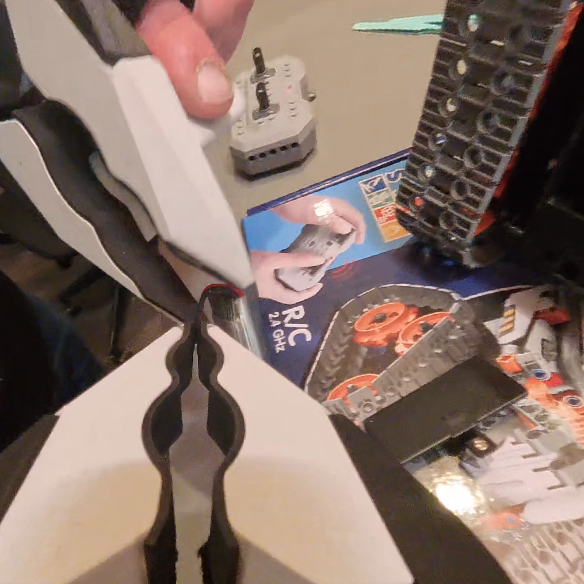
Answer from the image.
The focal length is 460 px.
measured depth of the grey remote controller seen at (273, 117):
37.2 cm.
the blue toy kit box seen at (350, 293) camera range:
23.2 cm.
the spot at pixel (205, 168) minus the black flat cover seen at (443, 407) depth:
-5.1 cm.
